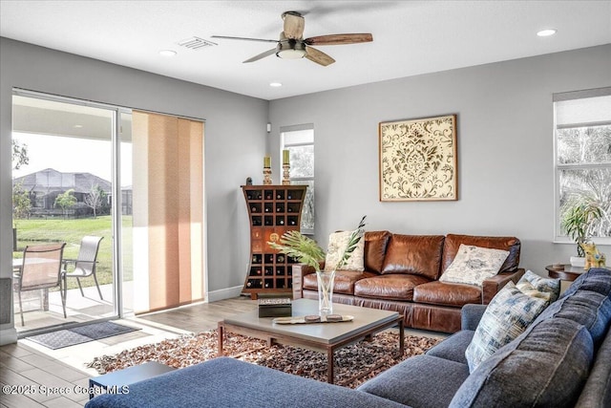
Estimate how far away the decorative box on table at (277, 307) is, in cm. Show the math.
Opposite edges: (257, 308), (292, 308)
Real span: about 26.5 cm
Span in pixels = 292 - 257 = 35 px
Focal length: about 460 px
Depth = focal length * real span / span in pixels = 460 * 26.5 / 35 = 348.3 cm
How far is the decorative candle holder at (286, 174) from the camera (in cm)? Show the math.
Opposite edges: (286, 163), (286, 185)
Real span: about 29.6 cm
Span in pixels = 185 - 163 = 22 px
Depth = focal length * real span / span in pixels = 460 * 29.6 / 22 = 618.9 cm
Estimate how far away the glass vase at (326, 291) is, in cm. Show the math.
Opposite edges: (325, 270), (325, 316)
Real span: about 35.8 cm
Span in pixels = 316 - 270 = 46 px
Depth = focal length * real span / span in pixels = 460 * 35.8 / 46 = 358.0 cm
